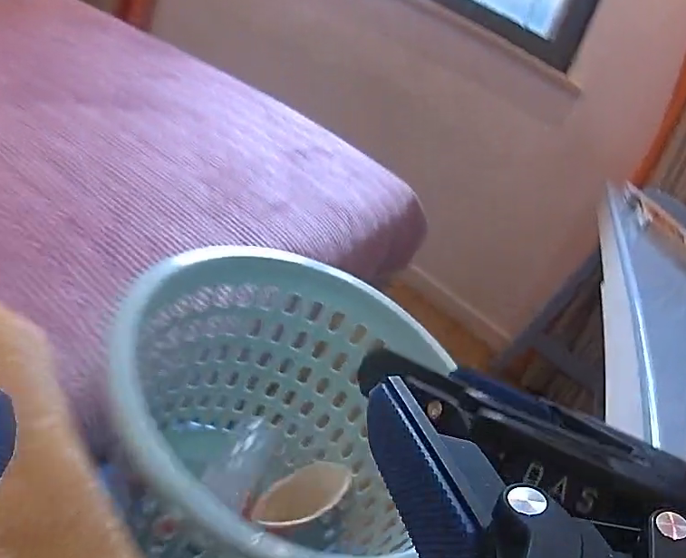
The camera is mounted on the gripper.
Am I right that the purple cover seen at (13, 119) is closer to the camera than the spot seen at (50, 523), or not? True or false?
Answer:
false
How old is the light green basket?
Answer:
The photo doesn't show how old the basket is.
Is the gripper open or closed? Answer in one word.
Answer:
Closed
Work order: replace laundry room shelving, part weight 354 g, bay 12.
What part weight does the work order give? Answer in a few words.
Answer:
354 g
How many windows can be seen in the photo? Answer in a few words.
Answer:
One window
